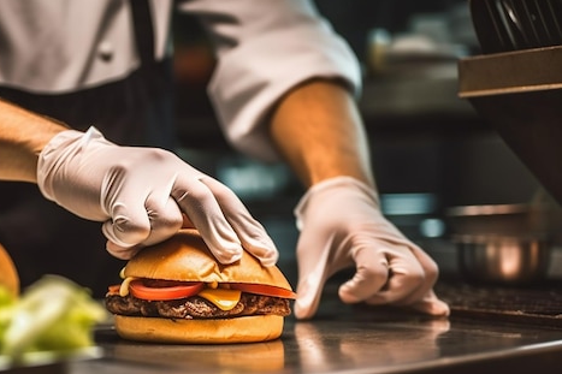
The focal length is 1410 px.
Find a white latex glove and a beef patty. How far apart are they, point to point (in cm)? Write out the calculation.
White latex glove: at (146, 197), depth ≈ 99.4 cm
Beef patty: at (196, 307), depth ≈ 99.7 cm
Difference across the image ≈ 8.5 cm
Depth difference = 99.7 − 99.4 = 0.3 cm
Total distance = √(difference across the image² + depth difference²) = √(8.5² + 0.3²) = 8.5 cm
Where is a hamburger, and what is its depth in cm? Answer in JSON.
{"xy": [196, 295], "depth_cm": 100.5}
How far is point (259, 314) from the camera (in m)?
1.013
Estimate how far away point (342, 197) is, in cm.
121.7
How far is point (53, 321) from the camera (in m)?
0.758
